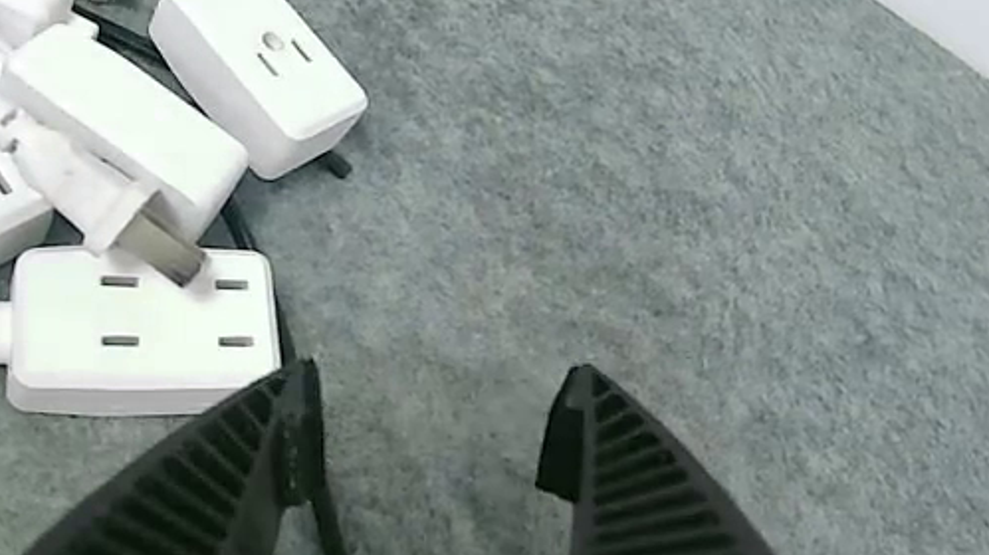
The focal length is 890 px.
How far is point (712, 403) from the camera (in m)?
0.24
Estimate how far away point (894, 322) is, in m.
0.29
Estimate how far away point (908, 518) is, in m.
0.26
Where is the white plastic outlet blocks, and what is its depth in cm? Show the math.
Position in the image: (121, 324)
Endpoints: (123, 252), (123, 415)
Size in the image = 415 - 252 = 163 px
Actual size ≈ 3.0 cm
Depth = focal length · actual size / size in the image = 890 · 3.0 / 163 = 16.4 cm
